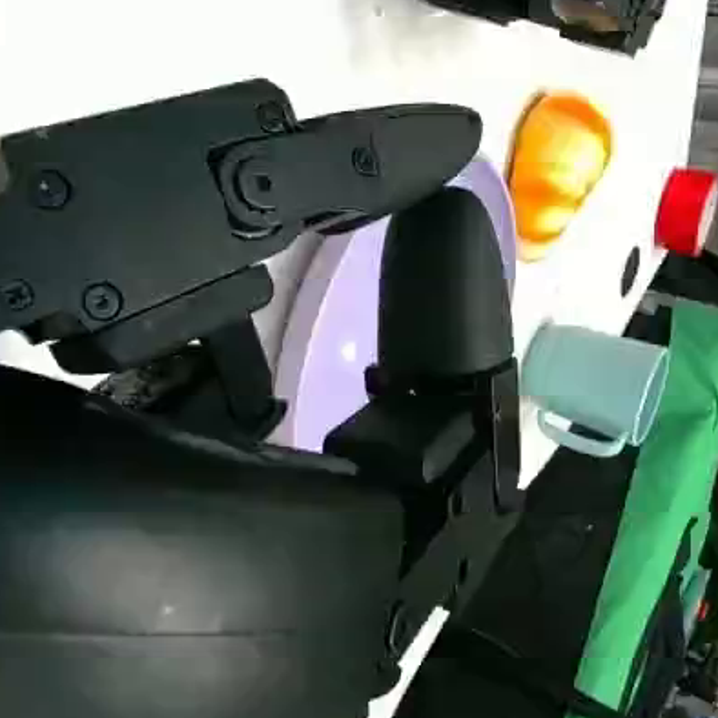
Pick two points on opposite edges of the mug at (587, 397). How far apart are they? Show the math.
Actual span ~ 9.1 cm
Endpoints: (576, 448), (602, 332)
Span in pixels = sqrt((602 - 576)**2 + (448 - 332)**2) = 119 px
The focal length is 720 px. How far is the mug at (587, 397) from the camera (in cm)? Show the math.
Depth = focal length * actual span / span in pixels = 720 * 9.1 / 119 = 55.1 cm
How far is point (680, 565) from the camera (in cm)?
118.2
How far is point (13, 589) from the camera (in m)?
0.05
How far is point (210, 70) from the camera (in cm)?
21.2
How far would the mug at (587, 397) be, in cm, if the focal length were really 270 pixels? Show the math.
Depth = focal length * actual span / span in pixels = 270 * 9.1 / 119 = 20.6 cm
